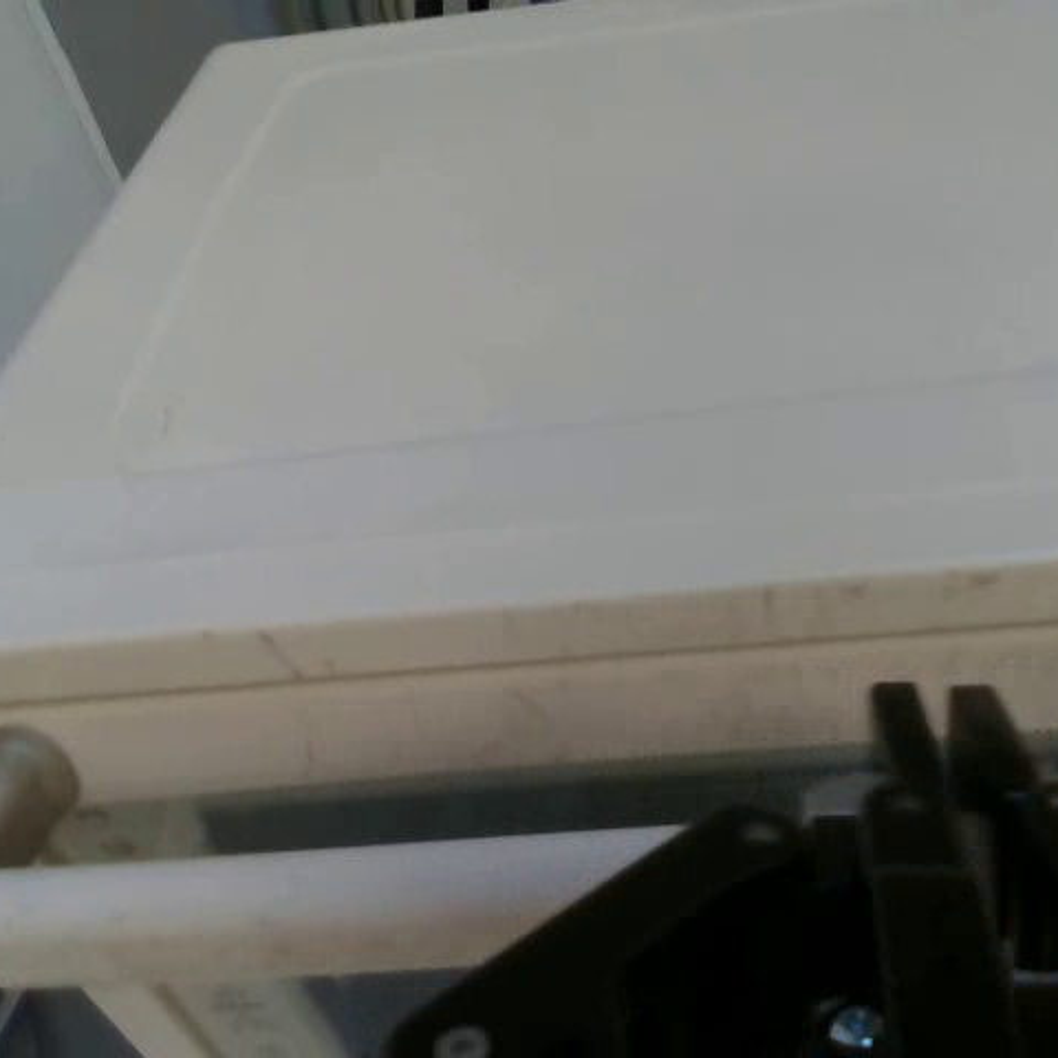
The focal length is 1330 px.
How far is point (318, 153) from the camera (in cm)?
41.7
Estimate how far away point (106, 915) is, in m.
0.233
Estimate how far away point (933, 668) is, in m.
0.259
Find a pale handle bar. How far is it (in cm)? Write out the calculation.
Position in the image: (322, 893)
Opposite edges: (330, 852), (338, 973)
Size in the image = √((338 - 330)² + (973 - 852)²) = 121 px
Actual size ≈ 2.0 cm
Depth = focal length × actual size / size in the image = 1330 × 2.0 / 121 = 22.0 cm
